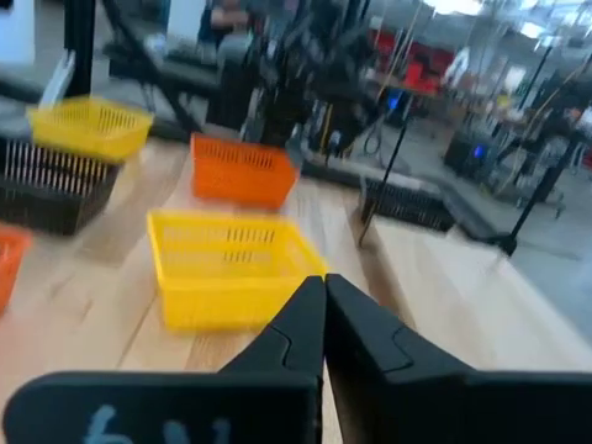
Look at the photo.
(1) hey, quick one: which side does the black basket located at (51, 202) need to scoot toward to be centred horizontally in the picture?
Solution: right
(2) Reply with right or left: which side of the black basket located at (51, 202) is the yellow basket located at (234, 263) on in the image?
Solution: right
